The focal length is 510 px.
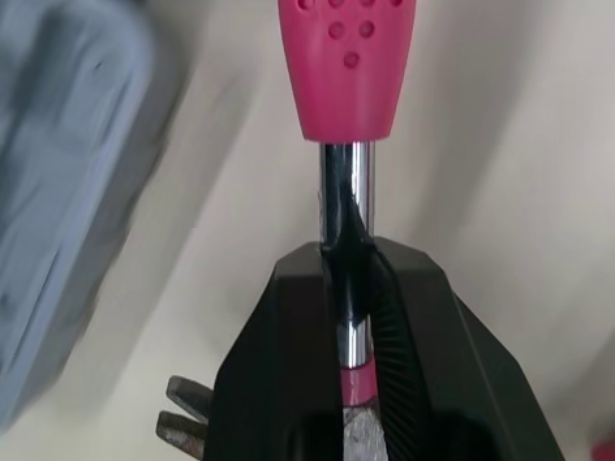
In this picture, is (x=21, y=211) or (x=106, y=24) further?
(x=21, y=211)

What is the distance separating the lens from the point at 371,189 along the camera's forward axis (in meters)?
0.09

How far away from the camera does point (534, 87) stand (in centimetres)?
10.7

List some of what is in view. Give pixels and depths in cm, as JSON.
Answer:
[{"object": "pink handle", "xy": [344, 12], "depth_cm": 7.8}]

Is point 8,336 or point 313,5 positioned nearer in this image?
point 313,5

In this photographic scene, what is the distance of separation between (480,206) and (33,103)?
11.2cm

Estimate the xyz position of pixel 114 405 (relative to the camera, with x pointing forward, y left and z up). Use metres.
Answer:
(0.146, 0.056, -0.050)

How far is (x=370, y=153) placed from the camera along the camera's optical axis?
0.09 metres

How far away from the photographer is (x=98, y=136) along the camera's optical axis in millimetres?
113

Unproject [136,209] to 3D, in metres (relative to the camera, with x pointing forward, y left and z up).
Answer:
(0.133, 0.045, 0.006)

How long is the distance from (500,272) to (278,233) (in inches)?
2.05

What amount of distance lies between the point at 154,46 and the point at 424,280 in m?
0.07

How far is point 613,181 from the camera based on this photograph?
10.7 centimetres

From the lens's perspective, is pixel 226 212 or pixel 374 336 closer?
pixel 374 336

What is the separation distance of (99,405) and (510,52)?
141mm

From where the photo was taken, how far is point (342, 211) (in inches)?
3.62

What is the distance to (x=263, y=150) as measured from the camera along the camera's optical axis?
0.12 m

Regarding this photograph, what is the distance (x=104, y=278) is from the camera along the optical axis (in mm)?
139
